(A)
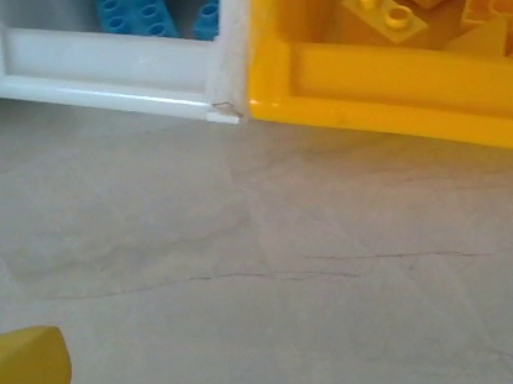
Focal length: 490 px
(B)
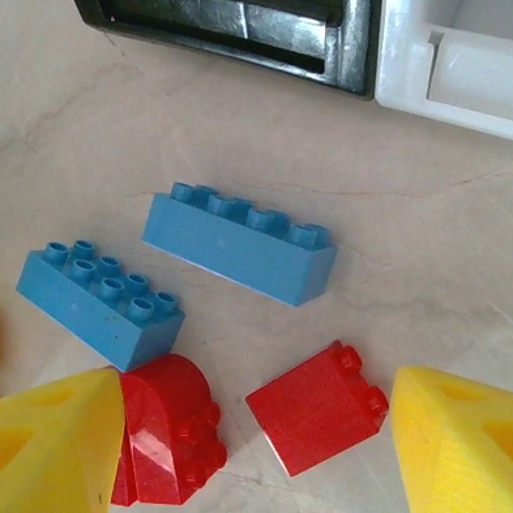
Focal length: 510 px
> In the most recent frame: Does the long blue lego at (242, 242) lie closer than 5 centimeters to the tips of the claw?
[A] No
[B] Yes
A
